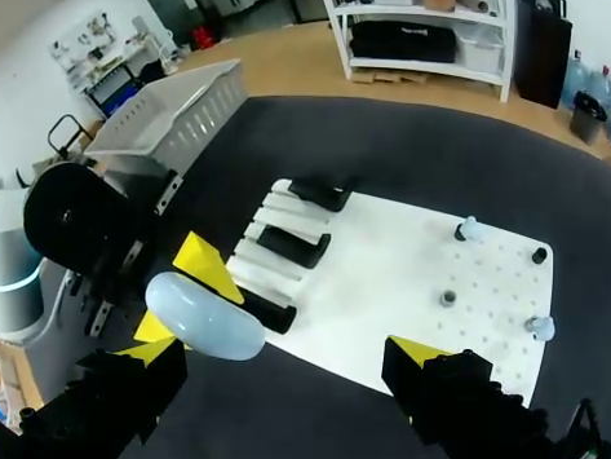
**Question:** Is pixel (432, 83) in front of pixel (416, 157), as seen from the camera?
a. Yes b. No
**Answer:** b

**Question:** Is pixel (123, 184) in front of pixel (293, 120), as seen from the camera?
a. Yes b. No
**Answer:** b

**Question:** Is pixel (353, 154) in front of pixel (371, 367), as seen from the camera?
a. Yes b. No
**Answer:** b

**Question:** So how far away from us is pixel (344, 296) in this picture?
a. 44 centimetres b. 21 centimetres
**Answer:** b

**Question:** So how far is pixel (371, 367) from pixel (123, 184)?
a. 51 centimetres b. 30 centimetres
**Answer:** a

